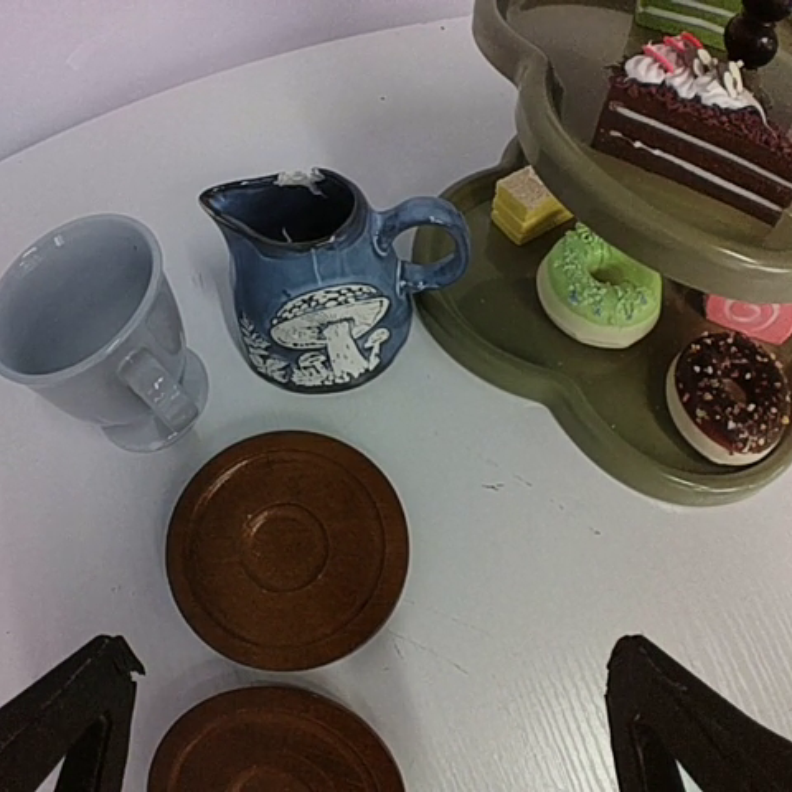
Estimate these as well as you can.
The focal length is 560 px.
Which appears later when sweeping across the photo from right to left, the pale blue cup or the green doughnut? The pale blue cup
To centre the green doughnut, which direction would be productive to pan, left or right? Right
In the camera's view, would moving the gripper a little to the left bring it sideways nearer to the pale blue cup? Yes
